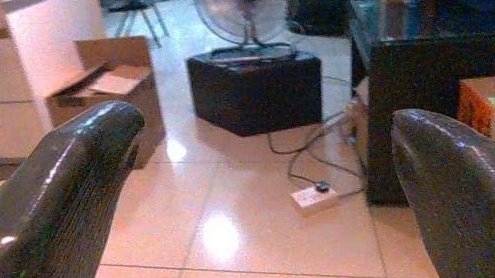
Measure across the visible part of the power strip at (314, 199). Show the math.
Physical span ≈ 12.2 cm
Edges: (297, 205), (335, 192)
Span in pixels = √((335 − 297)² + (205 − 192)²) = 40 px
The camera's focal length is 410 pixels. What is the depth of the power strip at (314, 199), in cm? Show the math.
Depth = focal length × physical span ÷ span in pixels = 410 × 12.2 ÷ 40 = 125.0 cm
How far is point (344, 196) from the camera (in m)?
1.209
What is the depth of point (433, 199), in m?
0.082
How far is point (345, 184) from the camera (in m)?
1.260
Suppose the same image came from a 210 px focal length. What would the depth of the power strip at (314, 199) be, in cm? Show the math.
Depth = focal length × physical span ÷ span in pixels = 210 × 12.2 ÷ 40 = 64.0 cm
